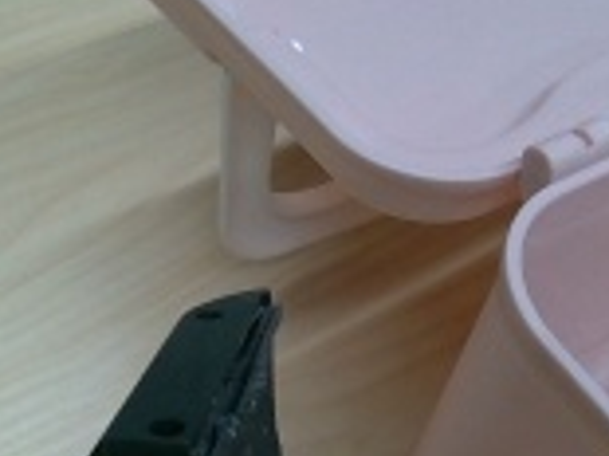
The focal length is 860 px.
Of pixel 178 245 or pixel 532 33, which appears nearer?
pixel 532 33

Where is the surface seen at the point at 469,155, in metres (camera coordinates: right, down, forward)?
(0.035, -0.015, 0.178)

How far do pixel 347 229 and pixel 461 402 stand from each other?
138mm

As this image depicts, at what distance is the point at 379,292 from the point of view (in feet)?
0.979

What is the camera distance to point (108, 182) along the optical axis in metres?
0.315

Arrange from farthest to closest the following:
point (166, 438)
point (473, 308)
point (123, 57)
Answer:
point (123, 57) → point (473, 308) → point (166, 438)

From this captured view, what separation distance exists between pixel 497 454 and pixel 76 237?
0.579 ft

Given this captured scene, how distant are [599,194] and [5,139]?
22.6 cm

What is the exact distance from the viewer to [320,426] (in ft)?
0.865

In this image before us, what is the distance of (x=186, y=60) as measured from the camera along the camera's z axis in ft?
1.186

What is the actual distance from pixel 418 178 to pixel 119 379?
0.444 ft

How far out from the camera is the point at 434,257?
312mm

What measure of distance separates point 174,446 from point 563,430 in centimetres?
9.7

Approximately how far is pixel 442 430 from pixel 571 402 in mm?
60

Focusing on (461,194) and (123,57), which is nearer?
(461,194)

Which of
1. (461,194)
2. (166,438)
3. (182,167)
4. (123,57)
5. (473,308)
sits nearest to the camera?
(166,438)

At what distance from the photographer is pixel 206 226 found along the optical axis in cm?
30.8

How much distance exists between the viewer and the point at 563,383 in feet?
0.459

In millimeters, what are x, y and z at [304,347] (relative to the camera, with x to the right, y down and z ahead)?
(1, 40, 281)

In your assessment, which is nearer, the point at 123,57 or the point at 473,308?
the point at 473,308

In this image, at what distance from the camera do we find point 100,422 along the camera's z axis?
0.257 meters

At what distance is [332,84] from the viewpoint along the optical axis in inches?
8.75

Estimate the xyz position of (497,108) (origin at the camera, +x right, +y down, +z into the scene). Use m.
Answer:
(0.051, -0.031, 0.223)
